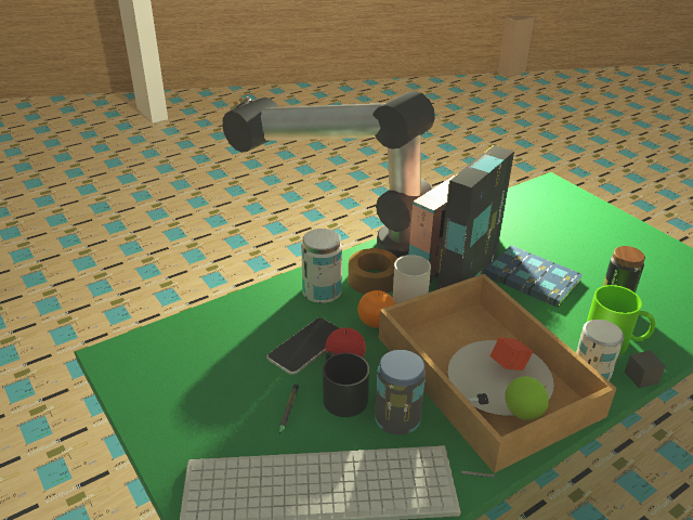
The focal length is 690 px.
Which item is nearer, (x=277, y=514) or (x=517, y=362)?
(x=277, y=514)

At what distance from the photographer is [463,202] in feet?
4.523

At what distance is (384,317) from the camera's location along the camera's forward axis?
1371 millimetres

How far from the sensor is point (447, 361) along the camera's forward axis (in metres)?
1.367

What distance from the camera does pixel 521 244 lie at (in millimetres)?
1710

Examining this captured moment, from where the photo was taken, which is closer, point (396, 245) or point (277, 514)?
point (277, 514)

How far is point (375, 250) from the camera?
159.5cm

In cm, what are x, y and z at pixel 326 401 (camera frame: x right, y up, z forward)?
(-3.6, -25.5, 125.4)

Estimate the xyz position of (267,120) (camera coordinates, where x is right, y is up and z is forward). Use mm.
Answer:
(-175, 312, 1557)

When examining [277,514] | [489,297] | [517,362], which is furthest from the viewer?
[489,297]

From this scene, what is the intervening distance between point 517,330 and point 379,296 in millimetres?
291

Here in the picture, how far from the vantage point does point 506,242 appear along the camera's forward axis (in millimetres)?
1717

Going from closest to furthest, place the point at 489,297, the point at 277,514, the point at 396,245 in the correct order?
the point at 277,514
the point at 489,297
the point at 396,245

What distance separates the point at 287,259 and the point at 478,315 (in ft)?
4.482

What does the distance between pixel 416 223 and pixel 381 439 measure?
0.499 m

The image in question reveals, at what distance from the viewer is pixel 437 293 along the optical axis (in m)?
1.427

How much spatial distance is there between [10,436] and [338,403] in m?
1.258

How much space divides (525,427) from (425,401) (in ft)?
0.686

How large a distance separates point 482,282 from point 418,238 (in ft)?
0.551

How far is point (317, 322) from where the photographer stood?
1.450 metres

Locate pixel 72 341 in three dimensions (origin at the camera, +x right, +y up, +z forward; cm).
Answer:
(-91.8, -27.4, 234.1)

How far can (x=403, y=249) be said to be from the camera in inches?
64.00
